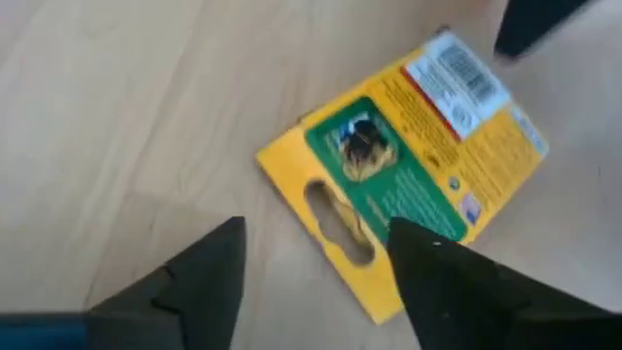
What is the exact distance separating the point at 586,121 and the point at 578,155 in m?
0.026

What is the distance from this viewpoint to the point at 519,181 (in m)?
0.156

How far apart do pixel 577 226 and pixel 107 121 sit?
7.80 inches

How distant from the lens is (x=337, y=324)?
0.120 metres

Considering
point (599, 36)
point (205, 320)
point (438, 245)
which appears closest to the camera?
point (205, 320)

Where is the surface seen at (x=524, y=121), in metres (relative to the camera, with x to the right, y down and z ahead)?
(0.091, -0.023, 0.167)

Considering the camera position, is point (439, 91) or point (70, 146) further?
point (439, 91)

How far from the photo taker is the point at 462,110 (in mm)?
155

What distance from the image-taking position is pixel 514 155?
6.26 inches

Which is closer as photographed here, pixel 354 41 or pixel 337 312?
pixel 337 312

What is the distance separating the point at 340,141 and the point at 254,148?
0.029 m

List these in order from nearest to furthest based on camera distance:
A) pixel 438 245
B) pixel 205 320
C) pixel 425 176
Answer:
pixel 205 320
pixel 438 245
pixel 425 176

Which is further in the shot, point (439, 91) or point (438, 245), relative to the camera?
point (439, 91)

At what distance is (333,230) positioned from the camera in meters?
0.127

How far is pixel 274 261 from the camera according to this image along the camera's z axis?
11.9 cm

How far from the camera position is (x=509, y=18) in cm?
16.9

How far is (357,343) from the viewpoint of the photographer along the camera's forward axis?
12.1 cm

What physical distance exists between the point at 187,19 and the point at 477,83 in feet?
0.394

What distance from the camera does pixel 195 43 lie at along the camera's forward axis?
0.437 feet

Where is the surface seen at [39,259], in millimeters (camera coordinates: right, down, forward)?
(-71, 22, 94)

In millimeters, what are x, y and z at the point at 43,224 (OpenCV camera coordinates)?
(-72, 13, 97)

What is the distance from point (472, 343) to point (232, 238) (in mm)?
52

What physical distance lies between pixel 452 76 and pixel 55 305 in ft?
0.519
